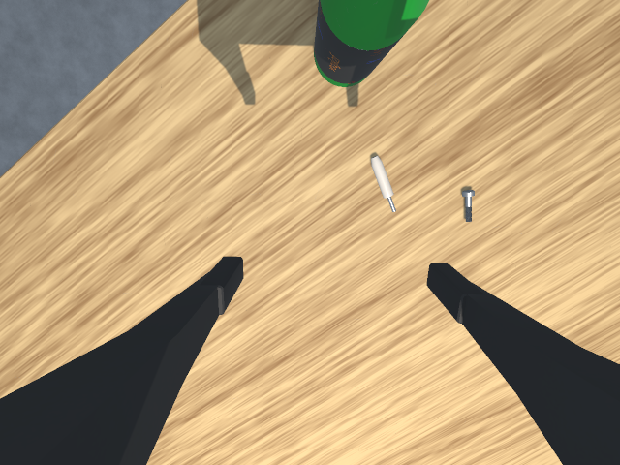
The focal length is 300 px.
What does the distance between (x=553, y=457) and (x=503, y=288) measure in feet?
0.930

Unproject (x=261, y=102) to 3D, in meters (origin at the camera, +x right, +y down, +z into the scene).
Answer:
(-0.046, -0.123, 0.281)

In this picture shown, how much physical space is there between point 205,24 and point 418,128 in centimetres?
21.6

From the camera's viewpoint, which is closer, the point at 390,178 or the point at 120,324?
the point at 390,178

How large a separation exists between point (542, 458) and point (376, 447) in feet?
0.771

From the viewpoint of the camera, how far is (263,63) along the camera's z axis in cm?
27.2

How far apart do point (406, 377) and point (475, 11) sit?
0.393 meters

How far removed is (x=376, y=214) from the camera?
0.312 m

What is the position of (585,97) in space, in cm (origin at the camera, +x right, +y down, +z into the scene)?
(26.5, -13.0, 28.5)

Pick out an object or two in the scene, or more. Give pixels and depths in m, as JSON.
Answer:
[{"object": "bolt", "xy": [468, 203], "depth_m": 0.303}, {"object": "plug", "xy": [383, 180], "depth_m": 0.292}, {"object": "bottle", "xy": [359, 35], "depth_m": 0.157}]

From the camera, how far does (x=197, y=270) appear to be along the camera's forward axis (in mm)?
326

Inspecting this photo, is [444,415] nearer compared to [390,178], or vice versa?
[390,178]

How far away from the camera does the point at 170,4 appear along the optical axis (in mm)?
951

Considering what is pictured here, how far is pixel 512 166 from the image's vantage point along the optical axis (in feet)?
0.989

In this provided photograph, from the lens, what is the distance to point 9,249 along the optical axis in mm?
315

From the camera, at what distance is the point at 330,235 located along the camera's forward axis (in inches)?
12.51

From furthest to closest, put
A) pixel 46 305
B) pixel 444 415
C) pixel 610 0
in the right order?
pixel 444 415 → pixel 46 305 → pixel 610 0

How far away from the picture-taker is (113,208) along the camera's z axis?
305 mm
